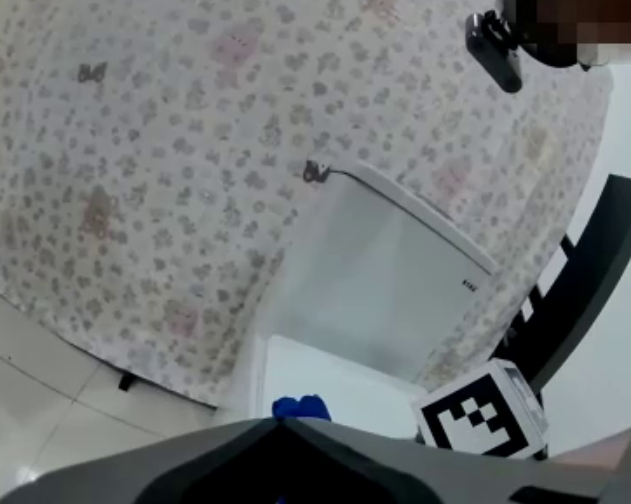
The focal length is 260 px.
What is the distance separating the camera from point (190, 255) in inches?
22.76

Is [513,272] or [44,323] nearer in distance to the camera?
[44,323]

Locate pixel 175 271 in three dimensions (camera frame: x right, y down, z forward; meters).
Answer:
(-0.338, 0.042, 0.581)

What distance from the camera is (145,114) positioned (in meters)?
0.481

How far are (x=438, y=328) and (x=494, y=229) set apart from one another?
0.426 metres

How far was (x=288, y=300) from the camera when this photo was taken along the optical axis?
40.5 centimetres

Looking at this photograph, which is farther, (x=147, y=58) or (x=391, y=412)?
(x=147, y=58)

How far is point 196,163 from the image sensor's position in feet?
1.734

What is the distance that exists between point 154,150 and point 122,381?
57.9 centimetres

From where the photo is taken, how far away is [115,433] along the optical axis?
41.6cm

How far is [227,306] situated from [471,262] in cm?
54.2

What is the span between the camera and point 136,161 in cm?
50.3

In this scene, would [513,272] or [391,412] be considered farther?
[513,272]

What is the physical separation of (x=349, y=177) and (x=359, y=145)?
24.9 centimetres

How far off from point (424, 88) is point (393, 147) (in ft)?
0.551

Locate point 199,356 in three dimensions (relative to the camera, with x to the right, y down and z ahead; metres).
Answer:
(-0.316, 0.285, 0.642)

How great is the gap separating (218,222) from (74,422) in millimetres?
579

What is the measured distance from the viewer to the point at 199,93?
19.34 inches

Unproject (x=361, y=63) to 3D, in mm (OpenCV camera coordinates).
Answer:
(107, -413, 523)

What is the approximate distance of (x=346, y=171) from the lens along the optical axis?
378mm

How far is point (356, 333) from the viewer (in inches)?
17.46

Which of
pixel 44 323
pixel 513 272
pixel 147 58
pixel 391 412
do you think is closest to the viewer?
pixel 391 412

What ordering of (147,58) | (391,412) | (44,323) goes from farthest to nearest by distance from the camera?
(44,323)
(147,58)
(391,412)
